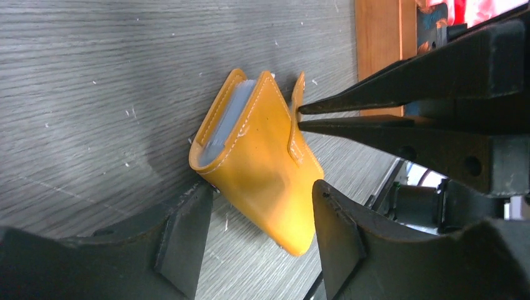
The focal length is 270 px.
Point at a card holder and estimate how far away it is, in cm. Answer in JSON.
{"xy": [250, 150], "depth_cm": 13.4}
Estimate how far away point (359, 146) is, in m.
0.333
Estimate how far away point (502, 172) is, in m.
0.090
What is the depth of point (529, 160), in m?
0.088
